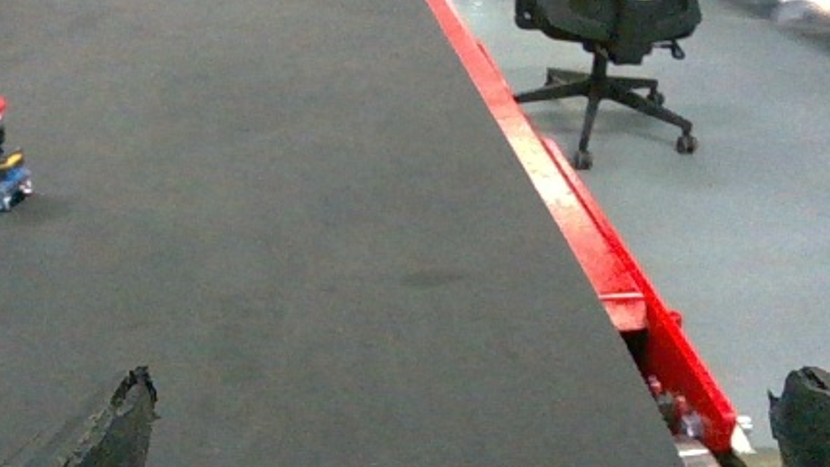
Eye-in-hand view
the long dark conveyor belt at (244, 240) axial distance ahead of gripper:
378 mm.
the long dark conveyor belt at (244, 240) L/R of the jaws:
Left.
